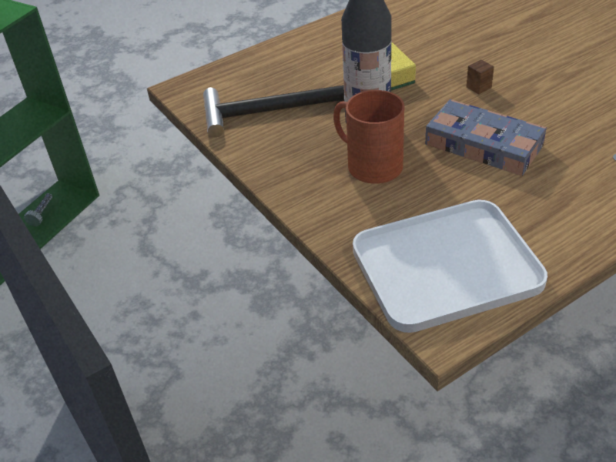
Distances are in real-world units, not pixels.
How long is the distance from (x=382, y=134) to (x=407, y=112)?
0.683 ft

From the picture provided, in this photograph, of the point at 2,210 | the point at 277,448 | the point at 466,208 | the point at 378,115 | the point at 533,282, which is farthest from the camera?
the point at 277,448

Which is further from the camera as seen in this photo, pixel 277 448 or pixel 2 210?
pixel 277 448

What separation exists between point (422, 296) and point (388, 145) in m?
0.25

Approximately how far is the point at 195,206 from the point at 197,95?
2.833 ft

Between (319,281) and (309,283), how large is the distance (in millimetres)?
26

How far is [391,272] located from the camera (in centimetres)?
104.1

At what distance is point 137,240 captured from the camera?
7.009 ft

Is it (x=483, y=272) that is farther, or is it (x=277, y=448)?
(x=277, y=448)

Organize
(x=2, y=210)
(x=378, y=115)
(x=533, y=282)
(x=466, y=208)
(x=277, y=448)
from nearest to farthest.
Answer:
(x=2, y=210)
(x=533, y=282)
(x=466, y=208)
(x=378, y=115)
(x=277, y=448)

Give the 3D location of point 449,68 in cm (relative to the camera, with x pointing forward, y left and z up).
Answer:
(139.3, -25.4, 29.1)

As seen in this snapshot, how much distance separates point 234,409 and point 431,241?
82.0cm

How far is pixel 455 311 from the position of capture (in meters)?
0.97

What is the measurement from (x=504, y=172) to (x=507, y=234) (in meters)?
0.14

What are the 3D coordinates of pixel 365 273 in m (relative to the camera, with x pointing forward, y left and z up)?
(1.035, -0.077, -0.057)

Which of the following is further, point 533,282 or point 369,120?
point 369,120

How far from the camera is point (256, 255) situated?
206.5 centimetres

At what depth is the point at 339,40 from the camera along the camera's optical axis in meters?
1.49

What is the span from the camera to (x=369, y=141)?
112.5cm

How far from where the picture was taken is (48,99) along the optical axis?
6.851 ft

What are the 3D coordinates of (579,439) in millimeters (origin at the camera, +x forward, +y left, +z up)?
(1613, -564, -433)

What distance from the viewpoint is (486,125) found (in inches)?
47.39

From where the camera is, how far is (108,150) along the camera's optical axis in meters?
2.44
